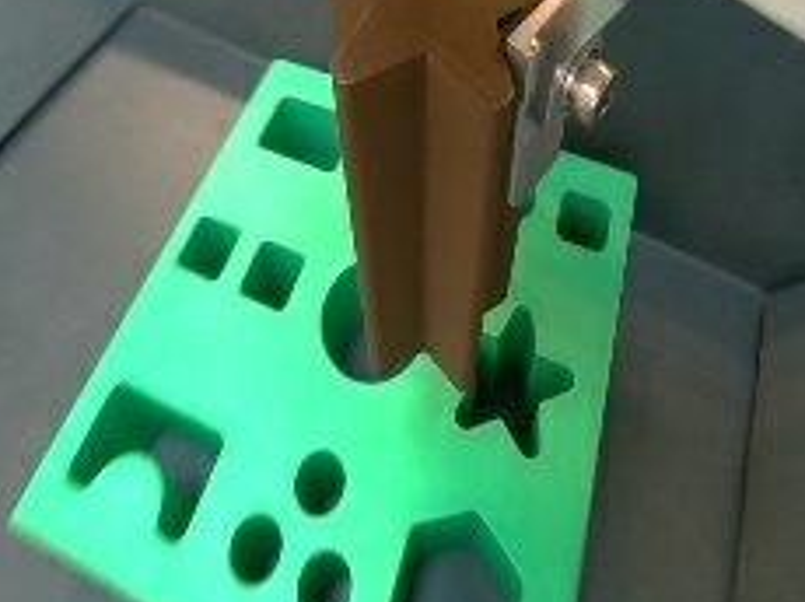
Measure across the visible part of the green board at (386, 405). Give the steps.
True size: about 22.7 cm
Opposite edges: (123, 319), (592, 473)
Size in pixels = sqrt((592 - 123)^2 + (473 - 319)^2) = 494 px
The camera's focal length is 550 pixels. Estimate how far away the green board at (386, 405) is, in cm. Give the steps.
Depth = focal length * true size / size in pixels = 550 * 22.7 / 494 = 25.3 cm
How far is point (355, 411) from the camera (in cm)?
24.5
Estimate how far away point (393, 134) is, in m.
0.116
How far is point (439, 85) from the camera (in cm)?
10.9
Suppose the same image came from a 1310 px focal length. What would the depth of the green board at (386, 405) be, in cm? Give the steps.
Depth = focal length * true size / size in pixels = 1310 * 22.7 / 494 = 60.2 cm
